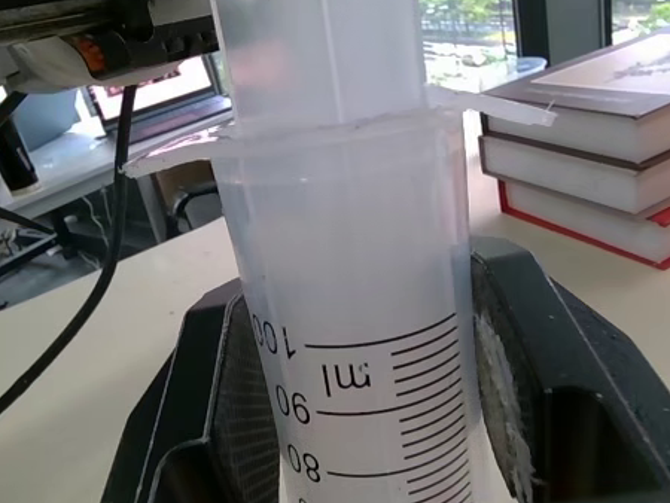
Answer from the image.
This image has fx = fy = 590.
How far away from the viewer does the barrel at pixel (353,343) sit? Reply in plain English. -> Measured from the camera, the barrel at pixel (353,343) is 79 mm away.
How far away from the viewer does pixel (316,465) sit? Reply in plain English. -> Measured from the camera, pixel (316,465) is 88 mm away.
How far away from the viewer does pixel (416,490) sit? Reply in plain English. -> Measured from the camera, pixel (416,490) is 89 mm away.
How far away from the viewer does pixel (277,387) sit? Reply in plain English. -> Measured from the camera, pixel (277,387) is 87 mm away.
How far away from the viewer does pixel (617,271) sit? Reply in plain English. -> Measured from the camera, pixel (617,271) is 422 mm away.
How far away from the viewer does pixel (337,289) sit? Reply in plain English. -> Measured from the camera, pixel (337,289) is 78 mm away.
